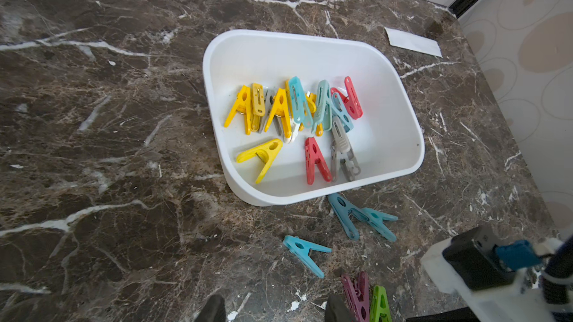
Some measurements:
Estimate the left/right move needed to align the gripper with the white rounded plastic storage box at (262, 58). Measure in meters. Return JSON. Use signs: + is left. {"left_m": 0.012}
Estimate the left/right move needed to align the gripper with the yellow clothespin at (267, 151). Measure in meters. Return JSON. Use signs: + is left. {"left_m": 0.007}
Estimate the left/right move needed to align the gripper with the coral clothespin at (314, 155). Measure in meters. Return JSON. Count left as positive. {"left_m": -0.049}
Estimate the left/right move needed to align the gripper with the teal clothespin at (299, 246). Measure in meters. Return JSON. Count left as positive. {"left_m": -0.028}
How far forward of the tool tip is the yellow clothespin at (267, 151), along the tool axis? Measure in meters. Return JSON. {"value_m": 0.164}
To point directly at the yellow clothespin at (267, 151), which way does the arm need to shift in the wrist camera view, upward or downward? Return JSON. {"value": "up"}
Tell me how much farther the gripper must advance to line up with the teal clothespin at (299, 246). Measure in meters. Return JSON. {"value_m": 0.116}
